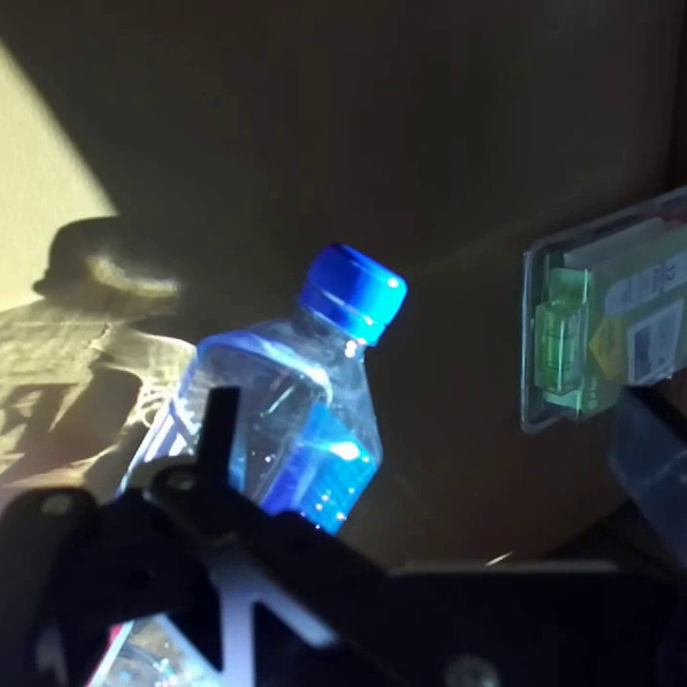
### How wide is the blue cap, for grasping purposes?
1: 1.5 cm
2: 3.1 cm
3: 13.1 cm
4: 6.3 cm
2

### How far into the scene is the blue cap, counting from the camera?
1: 12.2 cm
2: 21.3 cm
3: 65.0 cm
4: 37.2 cm
2

